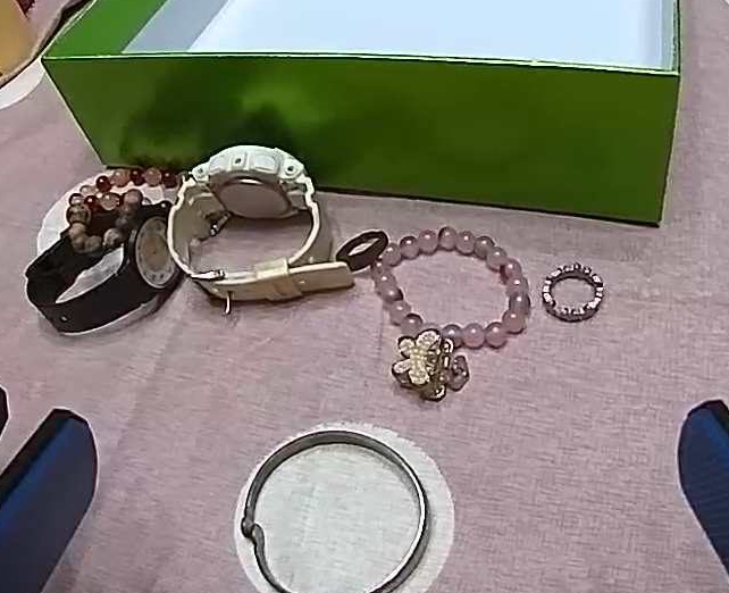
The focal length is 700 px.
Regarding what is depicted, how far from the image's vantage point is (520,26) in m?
0.341

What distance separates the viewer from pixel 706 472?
0.101 meters

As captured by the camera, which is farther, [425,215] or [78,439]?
[425,215]

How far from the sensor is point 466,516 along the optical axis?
0.209m

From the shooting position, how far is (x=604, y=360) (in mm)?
229

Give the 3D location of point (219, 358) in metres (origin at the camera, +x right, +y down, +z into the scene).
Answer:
(-0.055, 0.024, 0.263)

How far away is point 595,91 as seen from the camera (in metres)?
0.210

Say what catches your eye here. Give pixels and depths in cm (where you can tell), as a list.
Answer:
- silver bangle (340, 520)
- empty green box (402, 111): 24.8 cm

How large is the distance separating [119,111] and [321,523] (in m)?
0.203

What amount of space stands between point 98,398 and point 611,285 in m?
0.201

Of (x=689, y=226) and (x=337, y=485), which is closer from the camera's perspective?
(x=337, y=485)

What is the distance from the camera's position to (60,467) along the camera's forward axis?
102mm

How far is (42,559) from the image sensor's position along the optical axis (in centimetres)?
9.3

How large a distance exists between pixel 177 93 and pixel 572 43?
0.194m

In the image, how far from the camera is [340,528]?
0.708ft

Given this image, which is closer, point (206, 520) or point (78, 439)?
point (78, 439)

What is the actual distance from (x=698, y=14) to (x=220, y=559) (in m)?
0.344

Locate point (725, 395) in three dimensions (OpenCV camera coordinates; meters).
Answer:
(0.118, 0.036, 0.209)
